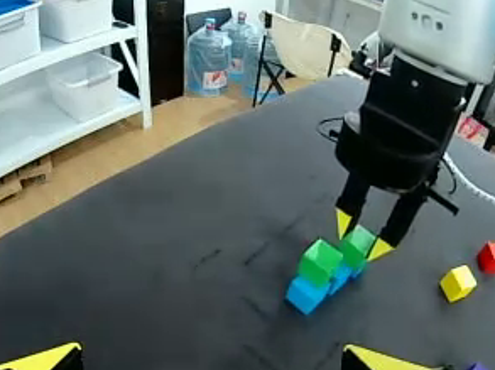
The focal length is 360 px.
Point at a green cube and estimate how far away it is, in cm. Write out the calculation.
Location: (320, 262)
Edge pixels: (308, 281), (330, 245)
Size in pixels = sqrt((330 - 308)^2 + (281 - 245)^2) = 42 px
Physical size: about 4.0 cm
Distance = focal length * physical size / size in pixels = 360 * 4.0 / 42 = 34.3 cm
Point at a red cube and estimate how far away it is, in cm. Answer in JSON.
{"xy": [492, 255], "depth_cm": 36.4}
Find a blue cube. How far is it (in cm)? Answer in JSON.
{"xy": [304, 296], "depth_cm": 33.2}
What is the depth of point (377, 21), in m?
2.39
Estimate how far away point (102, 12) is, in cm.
128.2
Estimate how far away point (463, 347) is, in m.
0.31
